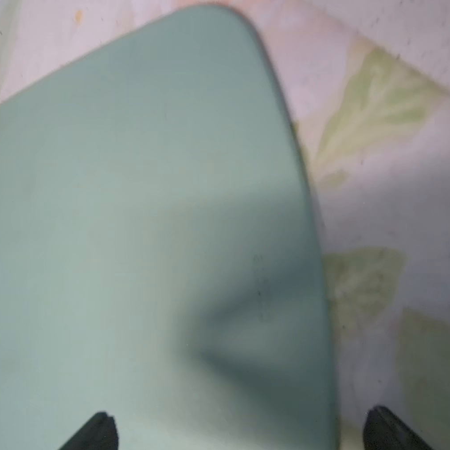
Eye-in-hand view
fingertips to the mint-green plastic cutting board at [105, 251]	Left 6.5cm; up 2.2cm; forward 6.5cm.
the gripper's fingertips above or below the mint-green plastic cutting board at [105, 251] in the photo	Below.
